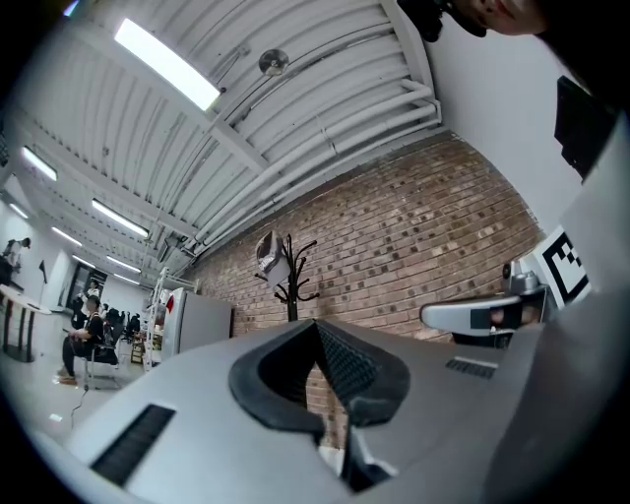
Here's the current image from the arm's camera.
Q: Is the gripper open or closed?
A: Partly open
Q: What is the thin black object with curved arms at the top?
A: A coat rack
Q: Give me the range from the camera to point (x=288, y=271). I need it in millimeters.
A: 637 mm
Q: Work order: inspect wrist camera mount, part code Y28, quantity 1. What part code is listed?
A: The part code listed is Y28.
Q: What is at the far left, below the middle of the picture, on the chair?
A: A seated person in dark clothes is there.
